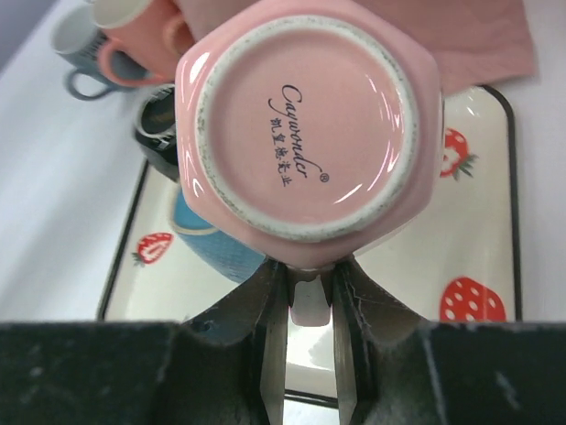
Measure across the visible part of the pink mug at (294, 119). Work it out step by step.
Actual size ≈ 6.4 cm
Opposite edges: (184, 55), (429, 198)
Size in the image = √((429 - 184)² + (198 - 55)²) = 284 px
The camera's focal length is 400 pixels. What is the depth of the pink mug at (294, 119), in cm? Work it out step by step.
Depth = focal length × actual size / size in the image = 400 × 6.4 / 284 = 9.0 cm
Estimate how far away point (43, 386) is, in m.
0.031
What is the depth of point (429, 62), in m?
0.089
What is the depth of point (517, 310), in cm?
26.1
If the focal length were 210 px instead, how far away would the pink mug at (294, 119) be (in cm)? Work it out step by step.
Depth = focal length × actual size / size in the image = 210 × 6.4 / 284 = 4.7 cm
